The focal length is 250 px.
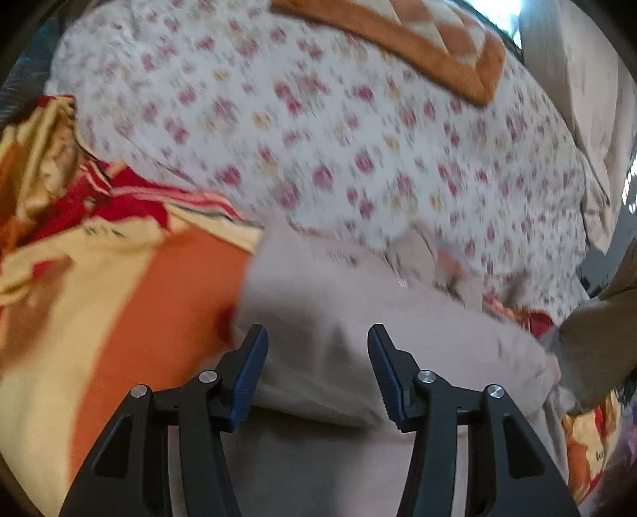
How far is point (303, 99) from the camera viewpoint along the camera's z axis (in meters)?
0.264

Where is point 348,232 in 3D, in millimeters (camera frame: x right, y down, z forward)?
(39, -44, 313)

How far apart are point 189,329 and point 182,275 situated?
2.14 inches

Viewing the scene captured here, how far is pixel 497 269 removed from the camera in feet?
1.202

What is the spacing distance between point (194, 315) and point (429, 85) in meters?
0.430

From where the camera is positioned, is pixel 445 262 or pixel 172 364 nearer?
pixel 172 364

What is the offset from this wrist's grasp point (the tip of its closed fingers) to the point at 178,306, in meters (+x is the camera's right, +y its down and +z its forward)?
(-0.104, -0.006, 0.028)

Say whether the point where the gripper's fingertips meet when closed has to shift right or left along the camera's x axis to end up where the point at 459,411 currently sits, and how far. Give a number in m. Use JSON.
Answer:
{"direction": "right", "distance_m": 0.050}

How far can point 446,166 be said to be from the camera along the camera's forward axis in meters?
0.324

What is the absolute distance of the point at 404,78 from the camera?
27.1 centimetres

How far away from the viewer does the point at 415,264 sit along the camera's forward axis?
28.9 cm

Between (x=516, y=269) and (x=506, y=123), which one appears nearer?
(x=506, y=123)

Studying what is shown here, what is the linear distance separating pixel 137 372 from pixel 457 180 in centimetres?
44.7

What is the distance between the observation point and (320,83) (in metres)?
0.262

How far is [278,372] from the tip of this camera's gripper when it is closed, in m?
0.048

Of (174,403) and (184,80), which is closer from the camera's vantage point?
(174,403)

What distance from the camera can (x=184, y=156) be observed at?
0.253 m

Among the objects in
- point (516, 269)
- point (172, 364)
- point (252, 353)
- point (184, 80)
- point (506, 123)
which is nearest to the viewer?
point (252, 353)

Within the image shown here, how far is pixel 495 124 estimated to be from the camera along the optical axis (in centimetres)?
30.2

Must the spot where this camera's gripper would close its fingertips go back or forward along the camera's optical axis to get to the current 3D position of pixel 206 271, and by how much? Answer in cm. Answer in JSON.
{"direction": "forward", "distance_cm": 6.7}

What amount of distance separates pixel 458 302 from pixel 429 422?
0.282 metres

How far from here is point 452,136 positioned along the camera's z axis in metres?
0.319

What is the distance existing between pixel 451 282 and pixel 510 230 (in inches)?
8.12

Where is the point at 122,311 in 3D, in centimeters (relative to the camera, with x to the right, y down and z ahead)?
(-14.0, 3.2, 13.1)

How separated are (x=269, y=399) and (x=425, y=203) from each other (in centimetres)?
31.0

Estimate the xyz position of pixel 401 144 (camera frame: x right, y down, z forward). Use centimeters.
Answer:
(11.6, -17.2, 30.0)

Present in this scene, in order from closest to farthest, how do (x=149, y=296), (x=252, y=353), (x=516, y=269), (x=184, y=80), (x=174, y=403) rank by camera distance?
(x=174, y=403), (x=252, y=353), (x=149, y=296), (x=184, y=80), (x=516, y=269)
